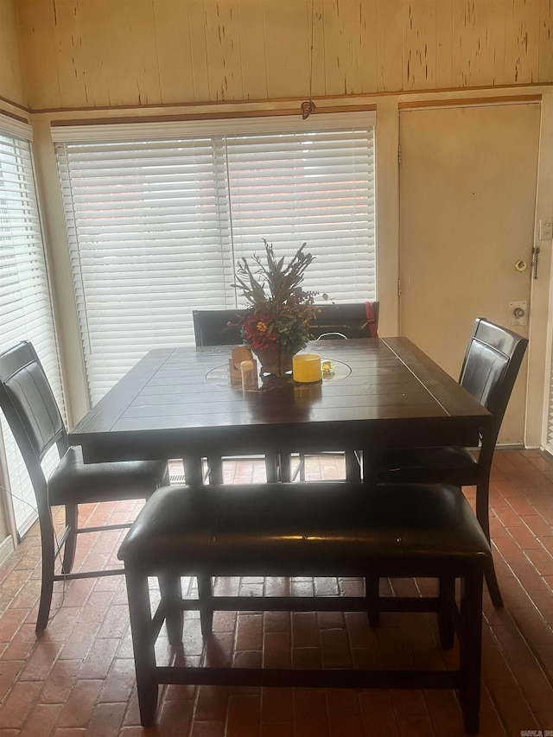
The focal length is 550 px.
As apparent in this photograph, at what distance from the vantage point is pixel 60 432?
2.22m

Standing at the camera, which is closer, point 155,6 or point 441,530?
point 441,530

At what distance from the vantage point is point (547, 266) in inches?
123

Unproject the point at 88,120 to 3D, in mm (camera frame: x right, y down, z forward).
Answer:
(-1029, -1358, 2998)

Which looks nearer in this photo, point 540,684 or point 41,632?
point 540,684

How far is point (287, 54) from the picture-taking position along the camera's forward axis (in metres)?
2.94

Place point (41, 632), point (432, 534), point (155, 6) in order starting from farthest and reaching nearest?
point (155, 6), point (41, 632), point (432, 534)

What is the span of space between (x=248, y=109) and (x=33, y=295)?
1.54 metres

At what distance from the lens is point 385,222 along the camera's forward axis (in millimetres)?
3105

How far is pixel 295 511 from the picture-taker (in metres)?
1.58

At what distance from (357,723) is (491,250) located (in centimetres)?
254

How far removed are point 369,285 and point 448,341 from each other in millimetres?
588

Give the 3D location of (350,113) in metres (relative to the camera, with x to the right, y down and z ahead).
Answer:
(0.40, -1.38, 2.97)

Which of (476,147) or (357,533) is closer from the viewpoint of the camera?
(357,533)

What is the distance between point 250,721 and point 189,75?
299cm

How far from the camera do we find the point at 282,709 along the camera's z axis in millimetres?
1601

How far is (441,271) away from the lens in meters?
3.20

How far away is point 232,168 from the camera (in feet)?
10.1

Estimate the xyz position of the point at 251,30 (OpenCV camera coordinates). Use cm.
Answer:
(-13, -181, 293)

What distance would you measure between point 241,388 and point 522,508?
1.68 m

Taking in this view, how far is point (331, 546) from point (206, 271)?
211cm

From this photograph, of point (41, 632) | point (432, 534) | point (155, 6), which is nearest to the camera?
point (432, 534)

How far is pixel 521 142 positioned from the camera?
9.93 ft
